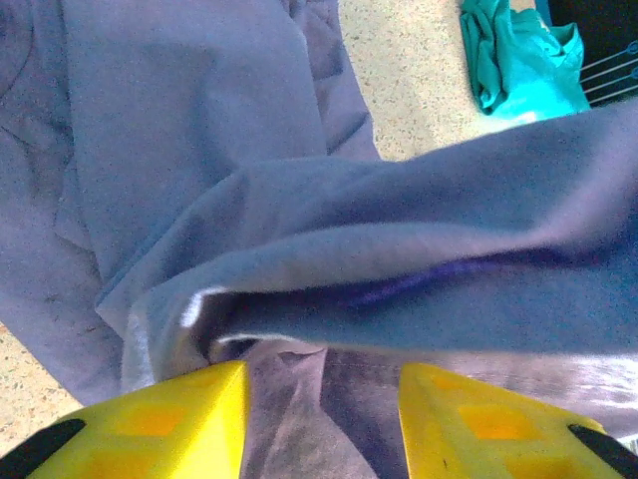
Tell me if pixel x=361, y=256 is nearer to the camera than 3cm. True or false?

false

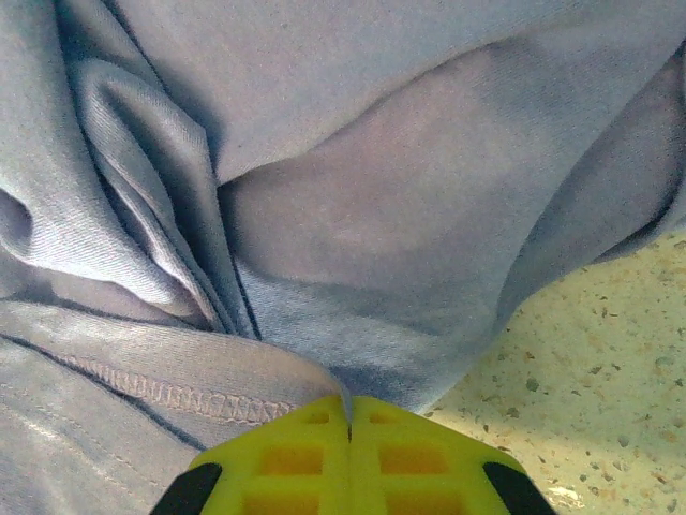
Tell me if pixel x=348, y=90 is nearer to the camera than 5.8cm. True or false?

false

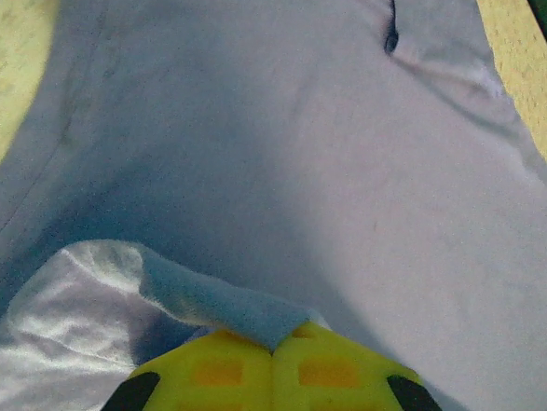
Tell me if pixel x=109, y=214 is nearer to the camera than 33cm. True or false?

true

